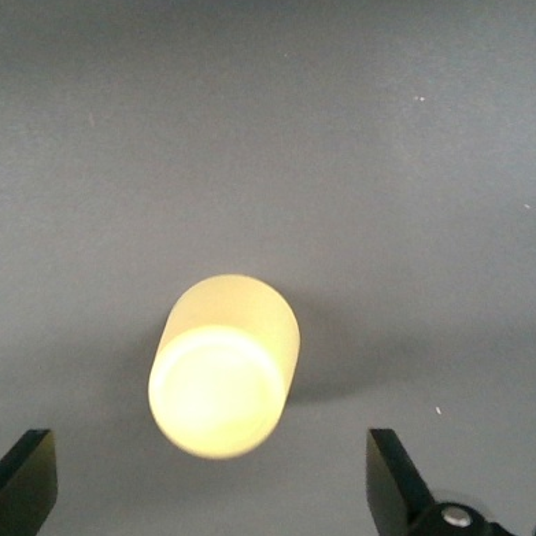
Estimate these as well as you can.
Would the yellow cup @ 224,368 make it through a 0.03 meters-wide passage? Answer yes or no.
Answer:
No.
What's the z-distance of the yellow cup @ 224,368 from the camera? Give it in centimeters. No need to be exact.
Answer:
21 centimeters.
